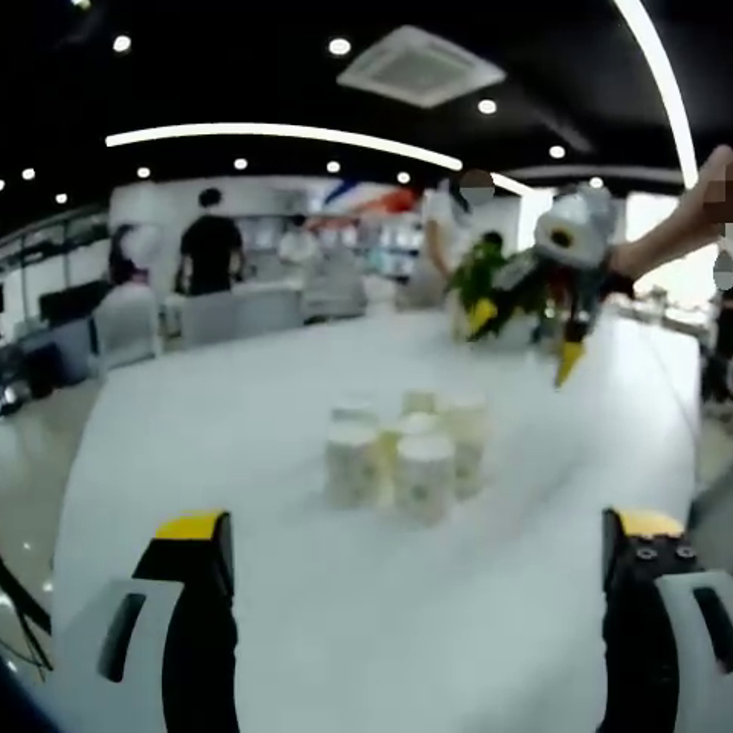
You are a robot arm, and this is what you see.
What's the actual width across the cup at pixel [425, 457]?
Around 5.7 centimetres
What depth would a depth sensor at the camera report for the cup at pixel [425, 457]?
Around 29.3 centimetres
